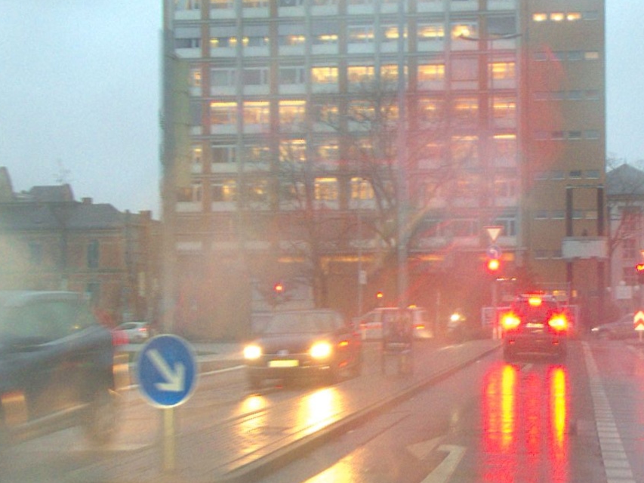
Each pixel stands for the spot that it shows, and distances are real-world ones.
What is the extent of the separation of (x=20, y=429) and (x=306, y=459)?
236 centimetres

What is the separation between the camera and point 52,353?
10275 mm

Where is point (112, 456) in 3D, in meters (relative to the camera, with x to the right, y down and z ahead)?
(-1.75, 1.71, 10.31)

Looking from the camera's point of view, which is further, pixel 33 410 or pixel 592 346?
pixel 592 346

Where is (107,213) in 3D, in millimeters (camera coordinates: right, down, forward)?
(-1781, -222, 10400)

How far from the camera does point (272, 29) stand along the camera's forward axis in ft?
34.1

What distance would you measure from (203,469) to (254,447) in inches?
17.9

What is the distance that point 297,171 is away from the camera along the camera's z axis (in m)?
10.6

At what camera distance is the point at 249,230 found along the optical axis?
34.3ft

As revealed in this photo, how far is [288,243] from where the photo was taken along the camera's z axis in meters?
10.5

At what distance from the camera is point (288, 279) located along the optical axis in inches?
416

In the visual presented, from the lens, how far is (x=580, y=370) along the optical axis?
4984 centimetres

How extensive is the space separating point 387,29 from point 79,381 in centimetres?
383

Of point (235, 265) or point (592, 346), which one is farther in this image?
point (592, 346)

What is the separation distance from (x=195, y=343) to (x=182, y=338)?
0.12 meters

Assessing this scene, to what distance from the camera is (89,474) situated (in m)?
10.2

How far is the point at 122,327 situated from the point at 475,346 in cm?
4138

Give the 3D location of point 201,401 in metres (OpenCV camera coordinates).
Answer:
(-1.01, 1.29, 10.40)

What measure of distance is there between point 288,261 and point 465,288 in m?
41.1

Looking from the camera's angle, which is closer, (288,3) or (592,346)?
(288,3)

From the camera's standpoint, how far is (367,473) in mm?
10332
